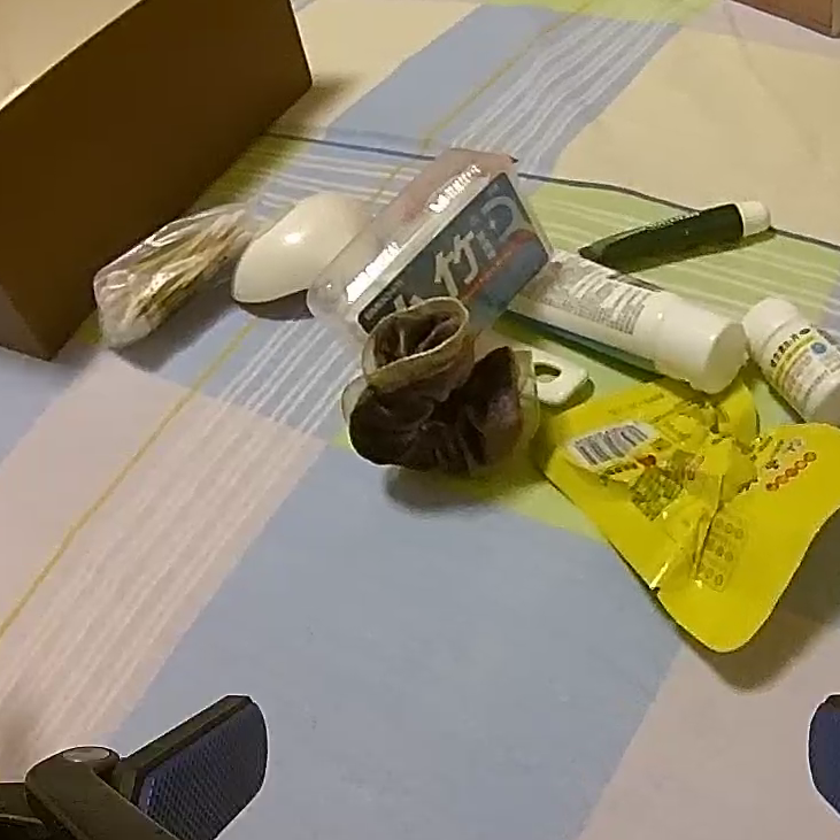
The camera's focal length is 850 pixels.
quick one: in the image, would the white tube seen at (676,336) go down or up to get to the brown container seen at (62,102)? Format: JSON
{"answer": "up"}
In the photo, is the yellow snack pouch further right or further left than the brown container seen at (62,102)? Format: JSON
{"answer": "right"}
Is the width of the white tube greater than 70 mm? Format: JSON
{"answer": false}
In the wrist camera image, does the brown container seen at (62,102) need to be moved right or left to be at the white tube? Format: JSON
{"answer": "right"}
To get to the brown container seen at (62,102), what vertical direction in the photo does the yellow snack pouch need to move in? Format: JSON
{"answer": "up"}
